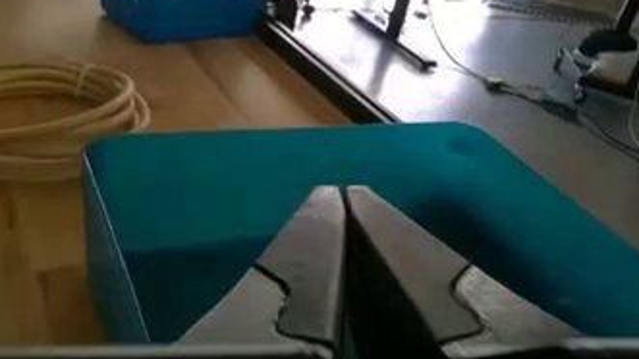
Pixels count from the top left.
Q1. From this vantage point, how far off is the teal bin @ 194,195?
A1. Roughly 32.5 cm.

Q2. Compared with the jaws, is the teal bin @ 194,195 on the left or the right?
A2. Hmm, left.

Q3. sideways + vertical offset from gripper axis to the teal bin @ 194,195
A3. Go 6.0 cm left and 10.3 cm down.

